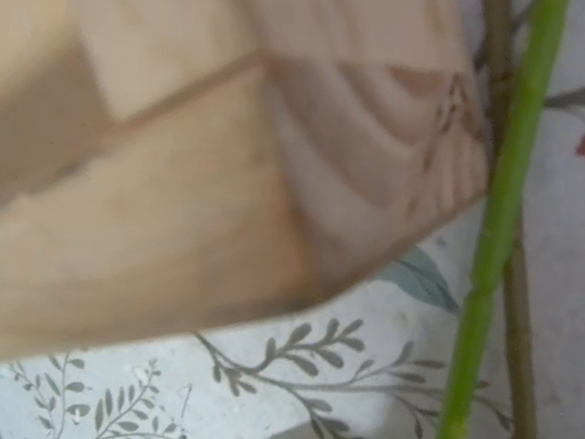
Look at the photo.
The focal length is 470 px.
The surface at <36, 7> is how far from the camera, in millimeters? 128
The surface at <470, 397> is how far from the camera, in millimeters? 78
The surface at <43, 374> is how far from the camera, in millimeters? 177
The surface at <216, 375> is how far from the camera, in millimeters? 125
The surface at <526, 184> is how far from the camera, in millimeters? 70
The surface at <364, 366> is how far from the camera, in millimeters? 97
